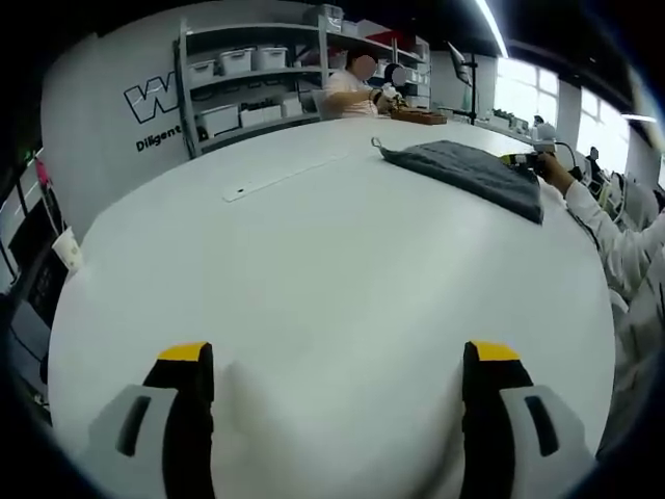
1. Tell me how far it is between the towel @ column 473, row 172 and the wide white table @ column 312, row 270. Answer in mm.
Somewhere around 406 millimetres.
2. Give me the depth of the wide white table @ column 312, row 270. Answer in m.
Roughly 0.193 metres.
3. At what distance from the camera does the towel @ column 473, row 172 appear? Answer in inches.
Looks like 14.9 inches.
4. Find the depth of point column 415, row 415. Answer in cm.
Maybe 9.4 centimetres.
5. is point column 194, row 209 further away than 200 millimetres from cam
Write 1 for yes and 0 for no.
1
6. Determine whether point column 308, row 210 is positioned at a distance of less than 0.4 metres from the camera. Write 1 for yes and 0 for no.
1
